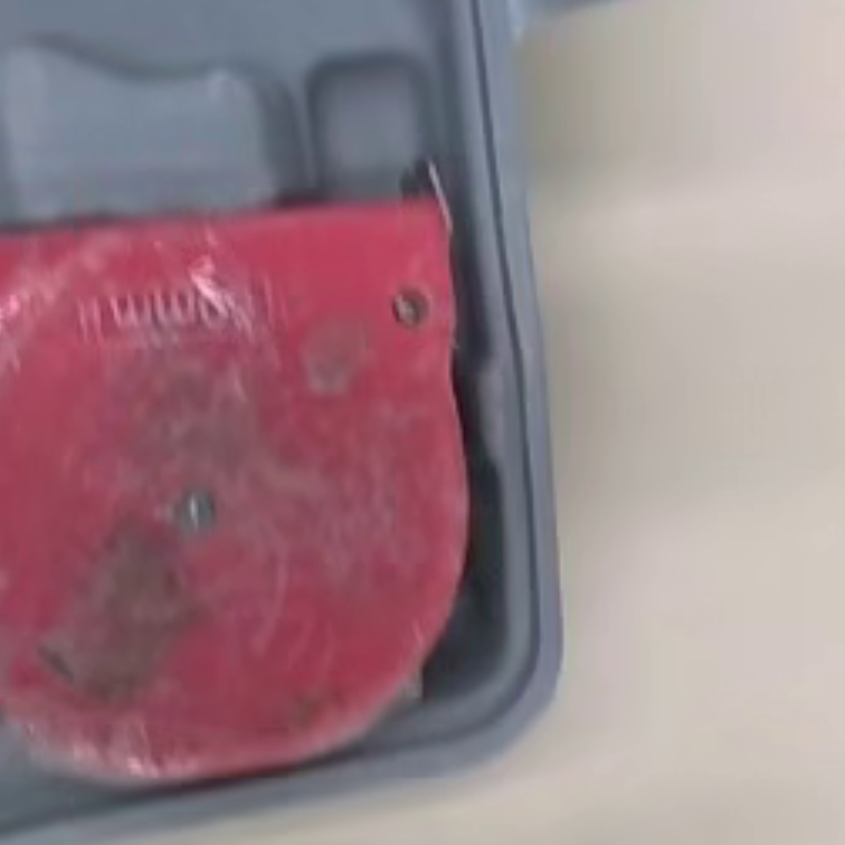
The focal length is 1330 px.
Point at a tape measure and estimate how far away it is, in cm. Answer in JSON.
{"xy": [179, 481], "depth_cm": 14.3}
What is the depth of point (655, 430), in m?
0.17
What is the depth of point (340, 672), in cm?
14.6
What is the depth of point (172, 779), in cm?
14.6
